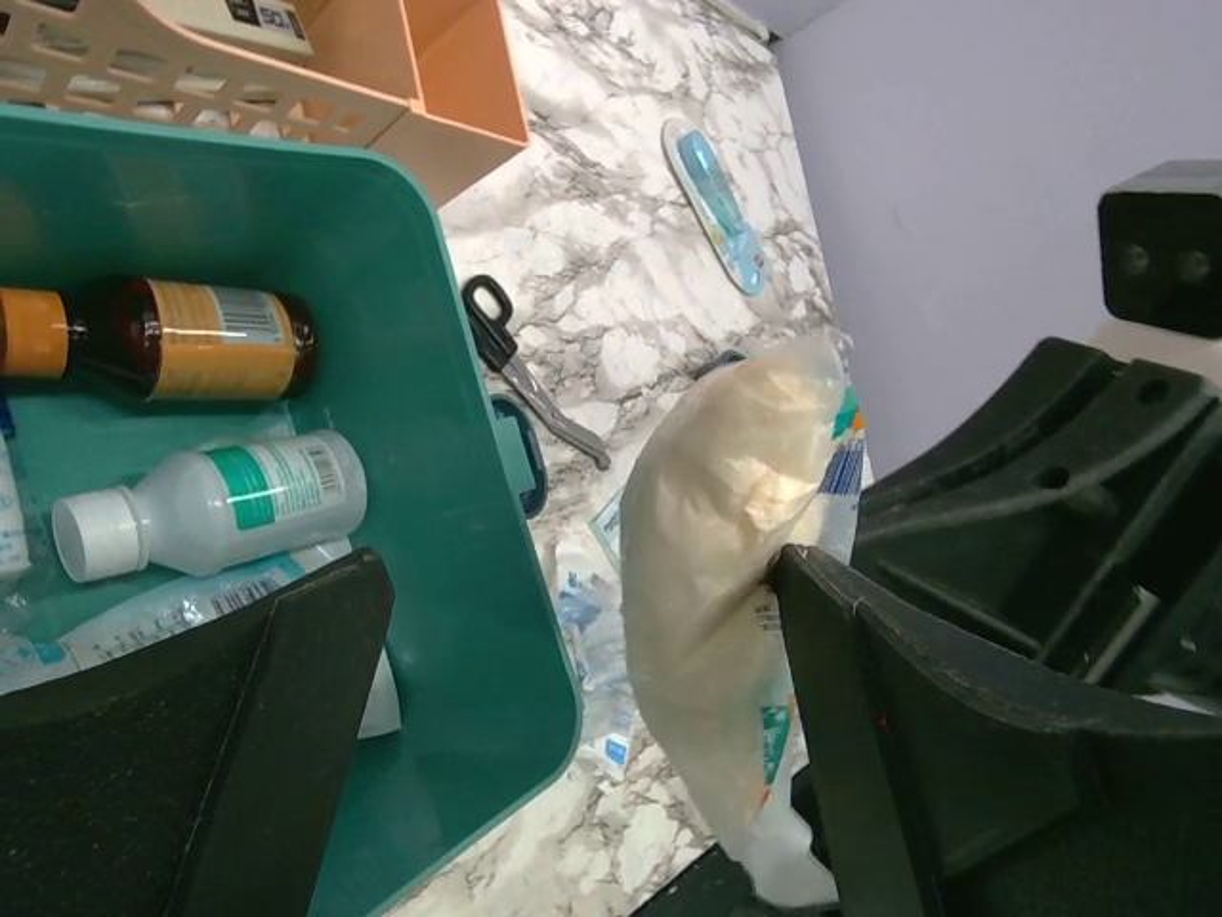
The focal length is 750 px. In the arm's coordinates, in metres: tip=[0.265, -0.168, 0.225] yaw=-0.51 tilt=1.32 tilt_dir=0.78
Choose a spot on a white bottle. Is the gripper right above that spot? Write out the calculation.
White bottle: pixel (210, 507)
Going straight down, the gripper lands at: (581, 561)
Offset right in the image ≈ -0.016 m
Offset up in the image ≈ 0.040 m
Image right, in the arm's axes = (cos(yaw), sin(yaw)) = (cos(-0.51), sin(-0.51)) = (0.873, -0.488)
Image up, in the arm's axes = (-sin(yaw), cos(yaw)) = (0.488, 0.873)
Move = offset right · image right + offset up · image up = -0.016 · (0.873, -0.488) + 0.040 · (0.488, 0.873) = (0.006, 0.043) m
Target = tip + move = (0.265, -0.168) + (0.006, 0.043) = (0.271, -0.125) m
Length of the move = √(0.006² + 0.043²) = 0.043 m
Lined up (within 0.02 m)? 0.043 ≥ 0.02, so no
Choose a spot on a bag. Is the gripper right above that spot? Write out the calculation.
Bag: pixel (736, 574)
Going straight down, the gripper lands at: (581, 561)
Offset right in the image ≈ 0.011 m
Offset up in the image ≈ -0.005 m
Image right, in the arm's axes = (cos(yaw), sin(yaw)) = (cos(-0.51), sin(-0.51)) = (0.873, -0.488)
Image up, in the arm's axes = (-sin(yaw), cos(yaw)) = (0.488, 0.873)
Move = offset right · image right + offset up · image up = 0.011 · (0.873, -0.488) + (-0.005) · (0.488, 0.873) = (0.007, -0.010) m
Target = tip + move = (0.265, -0.168) + (0.007, -0.010) = (0.272, -0.178) m
Length of the move = √(0.007² + (-0.010)²) = 0.012 m
Lined up (within 0.02 m)? 0.012 < 0.02, so yes
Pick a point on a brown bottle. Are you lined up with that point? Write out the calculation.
Brown bottle: pixel (191, 341)
Going straight down, the gripper lands at: (581, 561)
Offset right in the image ≈ -0.032 m
Offset up in the image ≈ 0.098 m
Image right, in the arm's axes = (cos(yaw), sin(yaw)) = (cos(-0.51), sin(-0.51)) = (0.873, -0.488)
Image up, in the arm's axes = (-sin(yaw), cos(yaw)) = (0.488, 0.873)
Move = offset right · image right + offset up · image up = -0.032 · (0.873, -0.488) + 0.098 · (0.488, 0.873) = (0.020, 0.101) m
Target = tip + move = (0.265, -0.168) + (0.020, 0.101) = (0.285, -0.067) m
Length of the move = √(0.020² + 0.101²) = 0.103 m
Lined up (within 0.02 m)? 0.103 ≥ 0.02, so no
